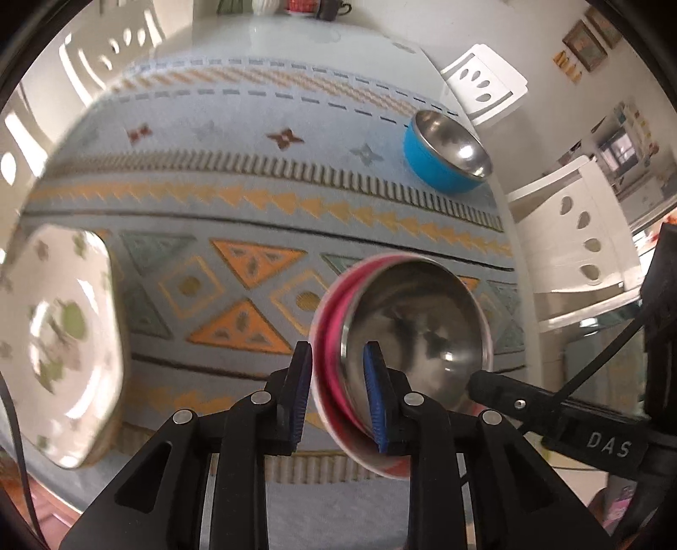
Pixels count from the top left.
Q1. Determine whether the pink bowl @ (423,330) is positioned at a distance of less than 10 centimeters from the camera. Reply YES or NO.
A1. NO.

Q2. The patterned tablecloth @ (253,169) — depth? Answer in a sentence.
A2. The patterned tablecloth @ (253,169) lies at roughly 24.2 centimeters from the camera.

